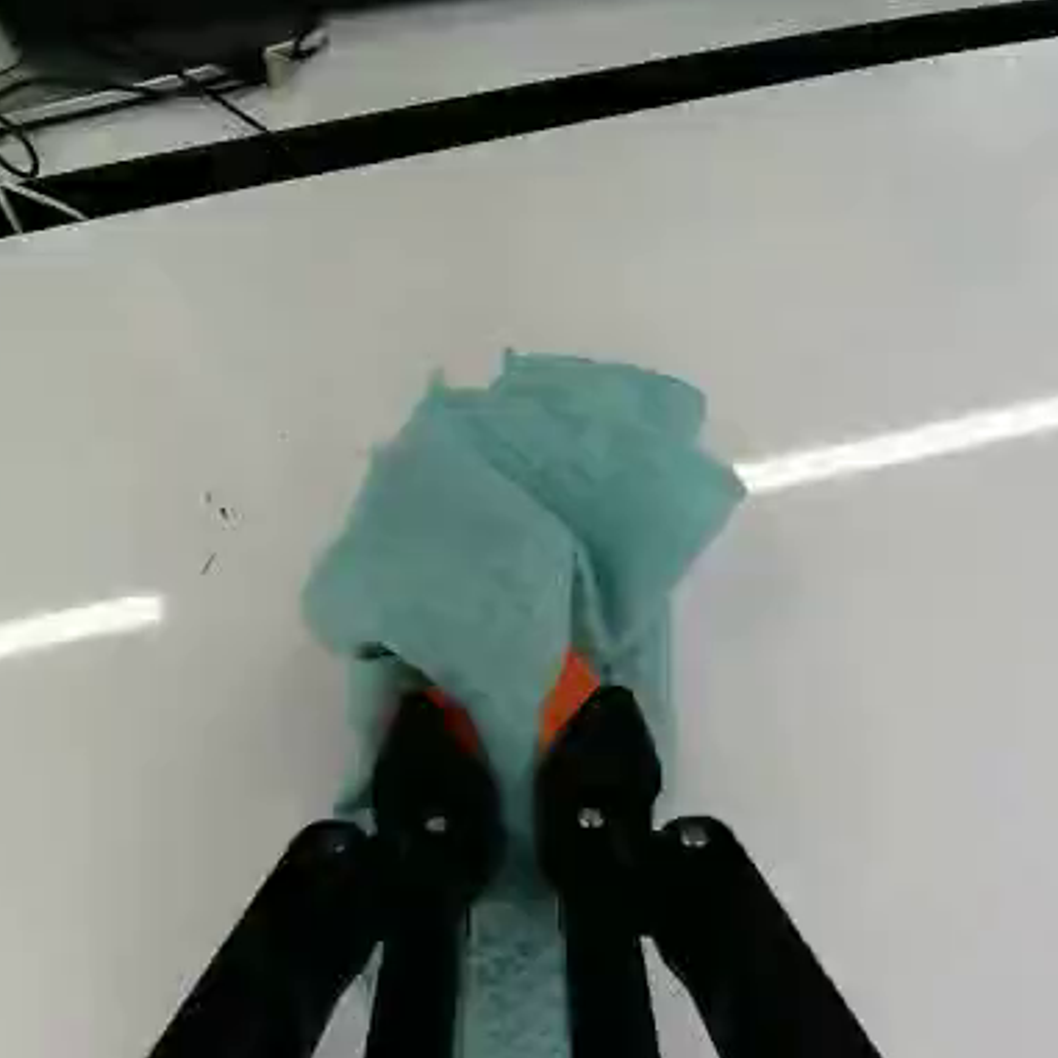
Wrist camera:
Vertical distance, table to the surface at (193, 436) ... 0 millimetres
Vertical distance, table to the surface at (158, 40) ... 17 millimetres
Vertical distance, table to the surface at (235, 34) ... 17 millimetres
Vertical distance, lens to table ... 245 millimetres
